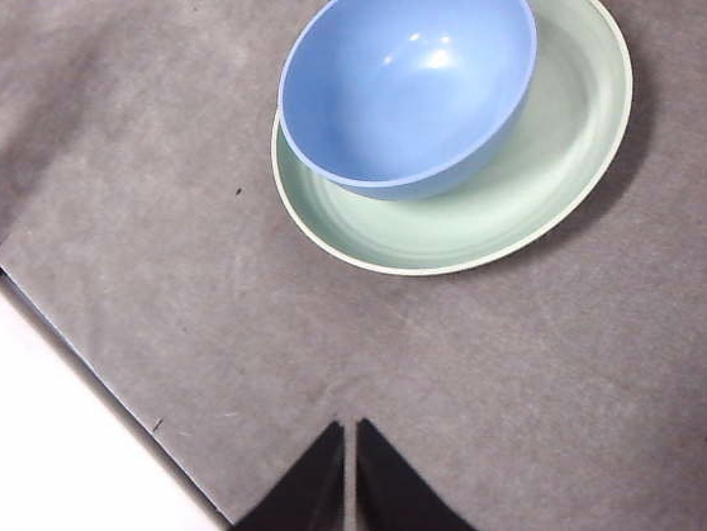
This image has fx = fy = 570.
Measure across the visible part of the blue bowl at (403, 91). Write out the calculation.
Physical size ~ 13.3 cm
Opposite edges: (279, 99), (522, 99)
Apparent size = 522 - 279 = 243 px
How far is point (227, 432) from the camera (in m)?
0.33
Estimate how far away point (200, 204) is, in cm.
39.4
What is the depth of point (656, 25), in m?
0.32
